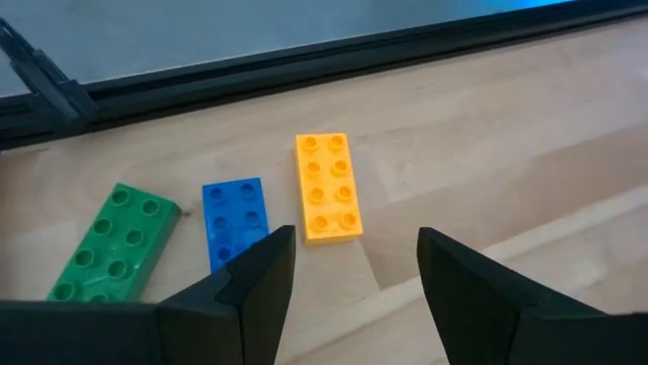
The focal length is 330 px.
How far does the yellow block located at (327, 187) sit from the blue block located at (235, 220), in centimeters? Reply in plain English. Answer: distance from the blue block located at (235, 220) to the yellow block located at (327, 187) is roughly 5.5cm
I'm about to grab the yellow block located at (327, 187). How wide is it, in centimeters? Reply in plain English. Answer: Measured across, the yellow block located at (327, 187) comes to 3.2cm.
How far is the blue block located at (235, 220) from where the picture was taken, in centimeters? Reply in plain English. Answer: The distance from the camera to the blue block located at (235, 220) is 17.3cm.
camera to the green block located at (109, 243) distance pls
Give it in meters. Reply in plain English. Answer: The green block located at (109, 243) lies at roughly 0.159m from the camera.
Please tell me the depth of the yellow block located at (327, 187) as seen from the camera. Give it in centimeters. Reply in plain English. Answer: The yellow block located at (327, 187) sits 19.2cm from the camera.
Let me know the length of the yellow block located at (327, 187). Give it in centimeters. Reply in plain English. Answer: Measured end to end, the yellow block located at (327, 187) is approximately 6.5cm.
